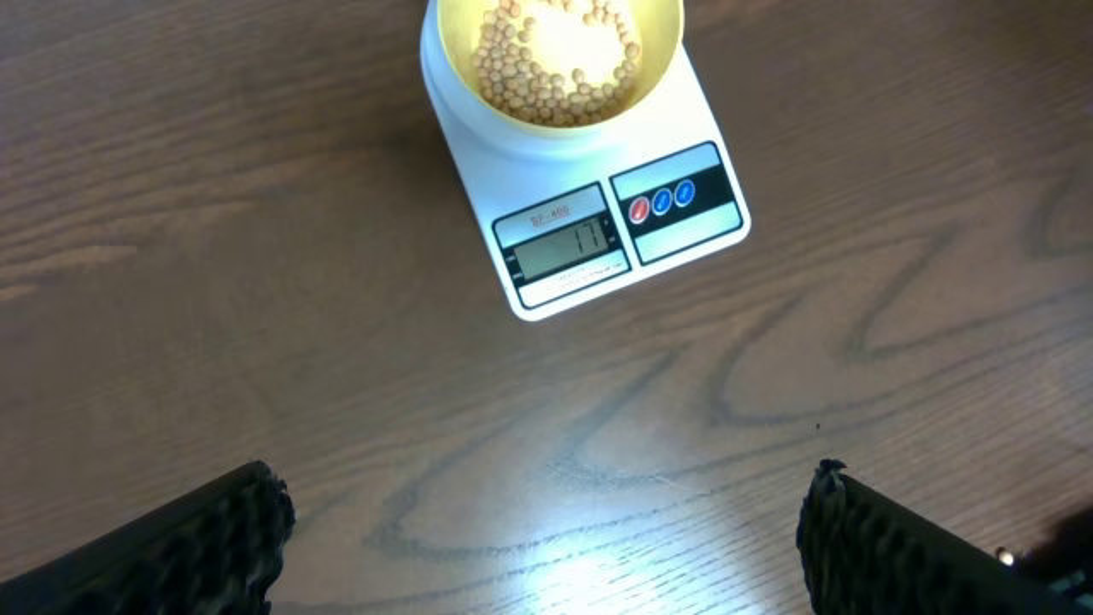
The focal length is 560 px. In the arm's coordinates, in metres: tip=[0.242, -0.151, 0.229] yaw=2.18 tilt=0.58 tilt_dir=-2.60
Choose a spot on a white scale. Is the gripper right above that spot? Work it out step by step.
White scale: at (605, 205)
Going straight down, the gripper lands at: (529, 412)
Offset right in the picture ≈ 0.042 m
Offset up in the picture ≈ 0.120 m
Picture right, in the arm's axes = (cos(yaw), sin(yaw)) = (cos(2.18), sin(2.18)) = (-0.572, 0.820)
Picture up, in the arm's axes = (-sin(yaw), cos(yaw)) = (-0.820, -0.572)
Move = offset right × picture right + offset up × picture up = 0.042 × (-0.572, 0.820) + 0.120 × (-0.820, -0.572) = (-0.122, -0.034) m
Goal = tip + move = (0.242, -0.151) + (-0.122, -0.034) = (0.120, -0.185) m
Distance to move = √((-0.122)² + (-0.034)²) = 0.127 m
Lined up (within 0.02 m)? 0.127 ≥ 0.02, so no
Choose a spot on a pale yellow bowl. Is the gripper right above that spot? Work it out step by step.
Pale yellow bowl: at (590, 50)
Going straight down, the gripper lands at: (529, 412)
Offset right in the picture ≈ 0.029 m
Offset up in the picture ≈ 0.201 m
Picture right, in the arm's axes = (cos(yaw), sin(yaw)) = (cos(2.18), sin(2.18)) = (-0.572, 0.820)
Picture up, in the arm's axes = (-sin(yaw), cos(yaw)) = (-0.820, -0.572)
Move = offset right × picture right + offset up × picture up = 0.029 × (-0.572, 0.820) + 0.201 × (-0.820, -0.572) = (-0.181, -0.091) m
Goal = tip + move = (0.242, -0.151) + (-0.181, -0.091) = (0.061, -0.242) m
Distance to move = √((-0.181)² + (-0.091)²) = 0.203 m
Lined up (within 0.02 m)? 0.203 ≥ 0.02, so no
